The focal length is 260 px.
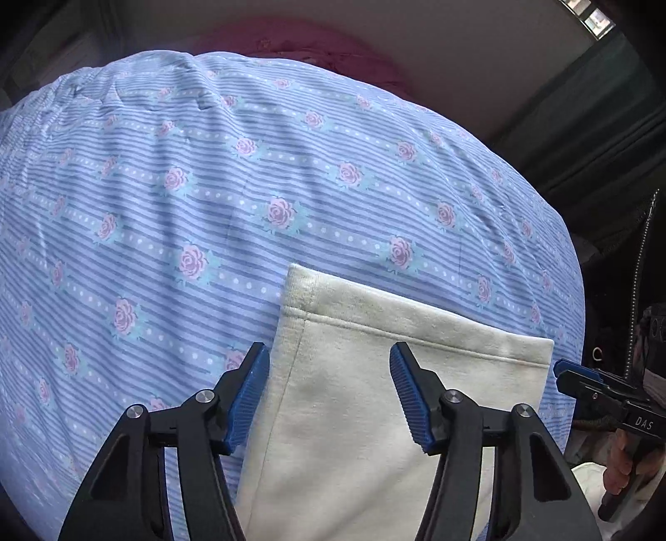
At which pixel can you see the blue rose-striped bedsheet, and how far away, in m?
(291, 187), 0.166 m

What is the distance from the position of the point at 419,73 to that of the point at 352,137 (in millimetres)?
914

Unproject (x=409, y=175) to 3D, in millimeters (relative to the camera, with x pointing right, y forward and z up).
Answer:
(65, 192, 89)

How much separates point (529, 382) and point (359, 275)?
0.588 feet

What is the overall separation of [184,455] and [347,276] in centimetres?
13.2

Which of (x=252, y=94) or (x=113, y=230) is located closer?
(x=113, y=230)

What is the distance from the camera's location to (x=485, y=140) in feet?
2.822

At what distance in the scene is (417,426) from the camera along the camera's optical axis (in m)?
0.074

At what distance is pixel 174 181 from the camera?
5.85 inches

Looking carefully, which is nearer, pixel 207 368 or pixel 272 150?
pixel 207 368

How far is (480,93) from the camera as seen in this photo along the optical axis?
0.658 meters

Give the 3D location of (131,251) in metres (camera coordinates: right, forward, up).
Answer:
(-0.133, 0.132, 0.021)

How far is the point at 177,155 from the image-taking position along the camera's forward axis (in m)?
0.153

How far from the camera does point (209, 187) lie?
0.153 m

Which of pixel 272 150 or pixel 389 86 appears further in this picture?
pixel 389 86

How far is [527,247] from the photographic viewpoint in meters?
0.220

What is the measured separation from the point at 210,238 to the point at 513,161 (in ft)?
4.072

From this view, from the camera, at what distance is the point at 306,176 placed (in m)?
0.171
